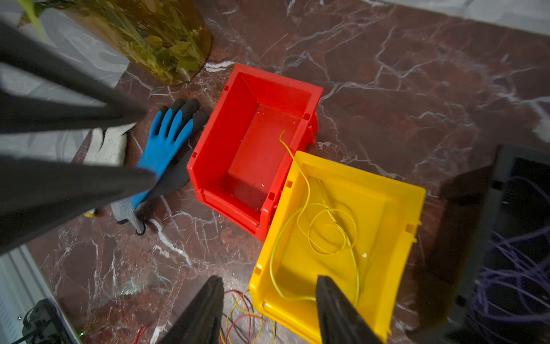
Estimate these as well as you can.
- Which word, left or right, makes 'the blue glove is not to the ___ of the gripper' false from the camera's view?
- left
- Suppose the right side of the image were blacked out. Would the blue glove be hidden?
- no
